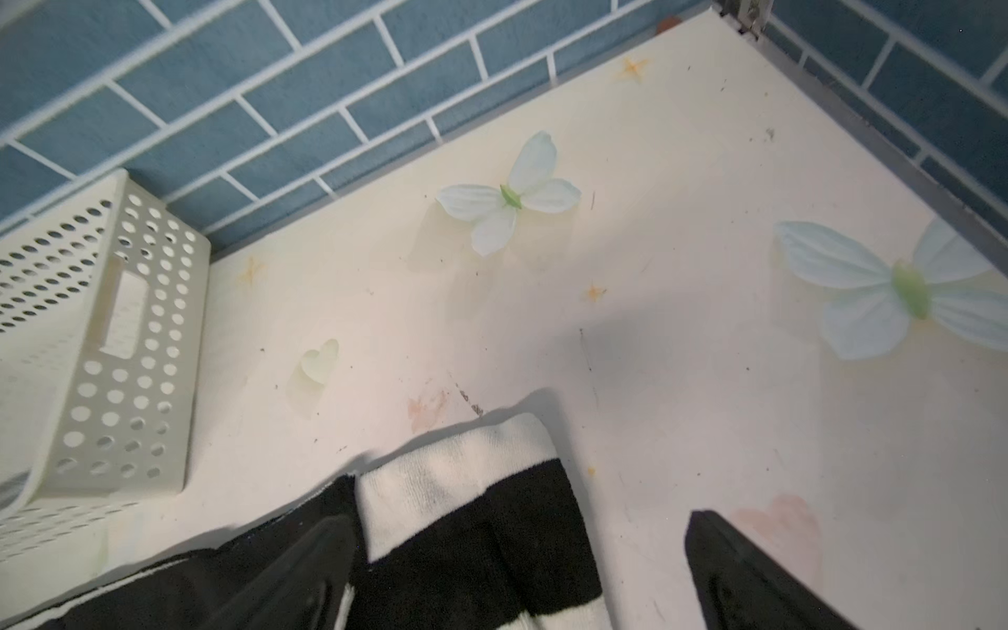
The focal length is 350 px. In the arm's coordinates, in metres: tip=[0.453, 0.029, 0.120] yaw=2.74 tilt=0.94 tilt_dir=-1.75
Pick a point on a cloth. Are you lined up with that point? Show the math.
Cloth: at (474, 549)
Spot straight below the gripper: (563, 516)
Offset right in the picture ≈ -0.051 m
Offset up in the picture ≈ -0.016 m
Picture right, in the arm's axes = (cos(yaw), sin(yaw)) = (cos(2.74), sin(2.74)) = (-0.920, 0.391)
Picture up, in the arm's axes = (-sin(yaw), cos(yaw)) = (-0.391, -0.920)
Move = offset right × picture right + offset up × picture up = -0.051 × (-0.920, 0.391) + (-0.016) × (-0.391, -0.920) = (0.053, -0.005) m
New position = tip + move = (0.453, 0.029) + (0.053, -0.005) = (0.506, 0.024) m
Distance to move = √(0.053² + (-0.005)²) = 0.053 m
Lined up (within 0.02 m)? 0.053 ≥ 0.02, so no
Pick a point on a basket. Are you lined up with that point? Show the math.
Basket: at (103, 265)
Spot straight below the gripper: (563, 516)
Offset right in the picture ≈ -0.311 m
Offset up in the picture ≈ 0.146 m
Picture right, in the arm's axes = (cos(yaw), sin(yaw)) = (cos(2.74), sin(2.74)) = (-0.920, 0.391)
Picture up, in the arm's axes = (-sin(yaw), cos(yaw)) = (-0.391, -0.920)
Move = offset right × picture right + offset up × picture up = -0.311 × (-0.920, 0.391) + 0.146 × (-0.391, -0.920) = (0.229, -0.256) m
New position = tip + move = (0.453, 0.029) + (0.229, -0.256) = (0.682, -0.227) m
Distance to move = √(0.229² + (-0.256)²) = 0.343 m
Lined up (within 0.02 m)? 0.343 ≥ 0.02, so no
